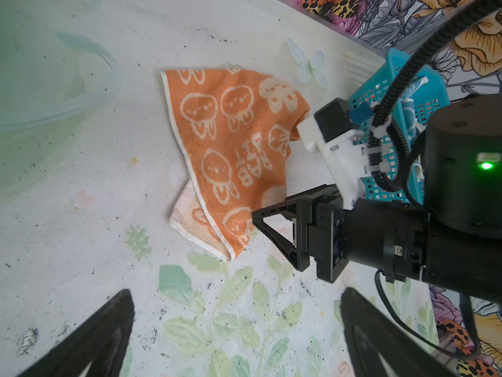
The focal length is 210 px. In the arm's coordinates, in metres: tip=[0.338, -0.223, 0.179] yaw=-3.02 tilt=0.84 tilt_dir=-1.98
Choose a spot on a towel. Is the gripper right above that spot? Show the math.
Towel: at (236, 112)
Where the gripper would land: (163, 263)
Offset right in the picture: about 0.082 m
Offset up in the picture: about 0.185 m
Picture right, in the arm's axes = (cos(yaw), sin(yaw)) = (cos(-3.02), sin(-3.02)) = (-0.993, -0.121)
Picture up, in the arm's axes = (-sin(yaw), cos(yaw)) = (0.121, -0.993)
Move = offset right * picture right + offset up * picture up = 0.082 * (-0.993, -0.121) + 0.185 * (0.121, -0.993) = (-0.059, -0.194) m
New position = tip + move = (0.338, -0.223) + (-0.059, -0.194) = (0.279, -0.417) m
Distance to move = sqrt((-0.059)^2 + (-0.194)^2) = 0.203 m
Lined up (within 0.02 m)? 0.203 >= 0.02, so no
